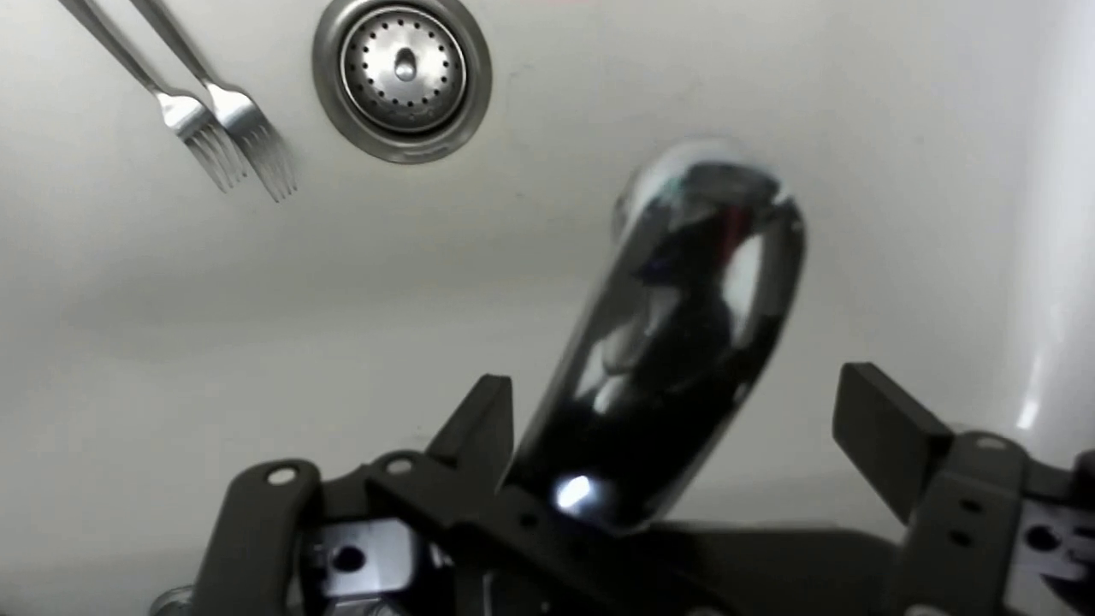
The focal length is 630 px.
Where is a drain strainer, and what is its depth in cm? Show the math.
Position in the image: (400, 54)
Opposite edges: (344, 69), (464, 69)
Size in the image = 464 − 344 = 120 px
True size ≈ 7.7 cm
Depth = focal length × true size ÷ size in the image = 630 × 7.7 ÷ 120 = 40.4 cm
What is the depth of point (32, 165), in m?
0.403
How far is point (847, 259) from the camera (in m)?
0.412
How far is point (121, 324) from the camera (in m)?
0.435
